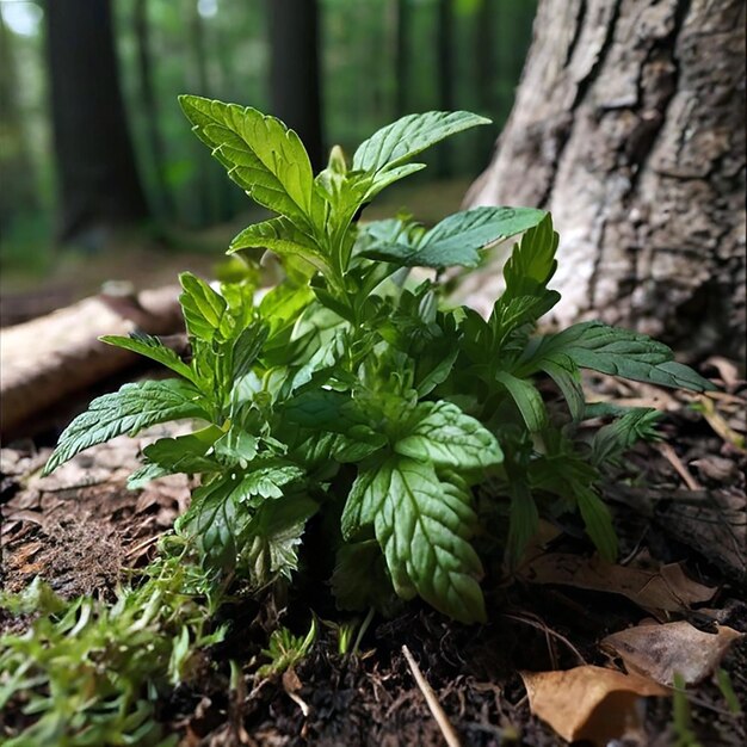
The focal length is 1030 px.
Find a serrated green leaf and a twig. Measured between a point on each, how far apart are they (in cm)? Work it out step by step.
Serrated green leaf: at (618, 355), depth ≈ 34.3 cm
Twig: at (547, 633), depth ≈ 33.8 cm
Gap in the image plane ≈ 9.5 cm
Depth gap = 34.3 - 33.8 = 0.5 cm
Total distance = √(gap in the image plane² + depth gap²) = √(9.5² + 0.5²) = 9.5 cm
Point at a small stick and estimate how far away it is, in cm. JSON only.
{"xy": [678, 465], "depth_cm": 44.7}
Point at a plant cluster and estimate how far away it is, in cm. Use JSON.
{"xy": [376, 382], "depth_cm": 34.9}
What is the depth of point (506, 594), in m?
0.357
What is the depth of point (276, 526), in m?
0.340
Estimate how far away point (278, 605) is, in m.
0.342
